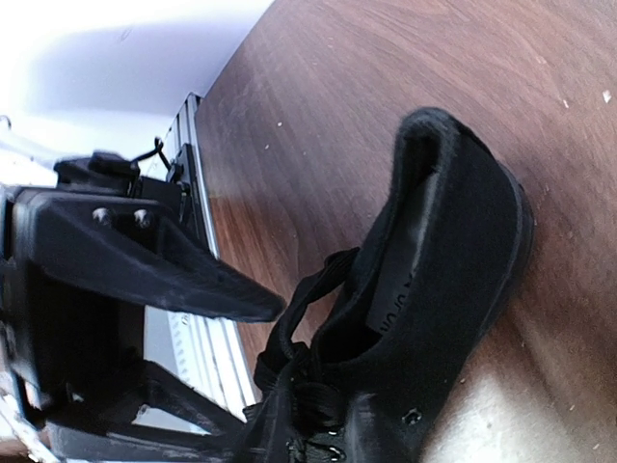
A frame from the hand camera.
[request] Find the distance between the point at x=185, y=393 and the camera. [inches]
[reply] about 4.6 inches
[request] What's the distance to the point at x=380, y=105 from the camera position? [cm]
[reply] about 19.3 centimetres
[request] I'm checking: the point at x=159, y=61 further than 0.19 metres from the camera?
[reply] yes
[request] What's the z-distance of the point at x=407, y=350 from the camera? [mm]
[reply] about 97 millimetres
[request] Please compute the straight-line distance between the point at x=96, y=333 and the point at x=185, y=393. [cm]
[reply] about 4.4 centimetres
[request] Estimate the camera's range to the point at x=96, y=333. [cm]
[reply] about 10.7 centimetres
